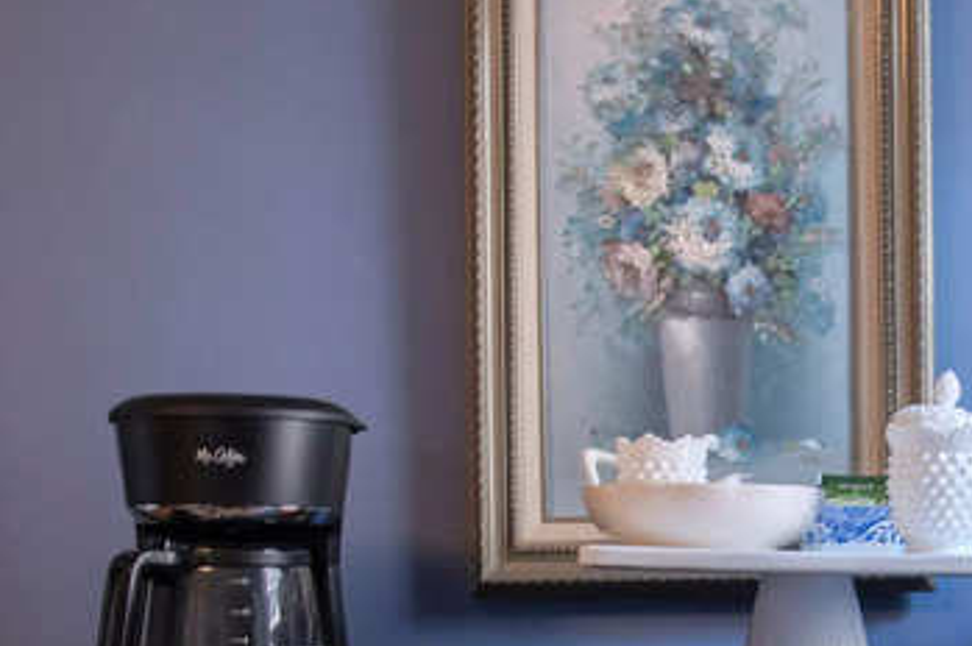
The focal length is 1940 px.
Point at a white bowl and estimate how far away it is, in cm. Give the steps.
Position in the image: (703, 513)
Edges: (589, 510), (814, 513)
Size in the image = sqrt((814 - 589)^2 + (513 - 510)^2) = 225 px
Physical size ≈ 16.7 cm
Depth = focal length * physical size / size in the image = 1940 * 16.7 / 225 = 144.0 cm
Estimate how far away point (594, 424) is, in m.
1.719
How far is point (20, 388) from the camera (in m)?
1.720
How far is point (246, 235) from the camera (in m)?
1.729
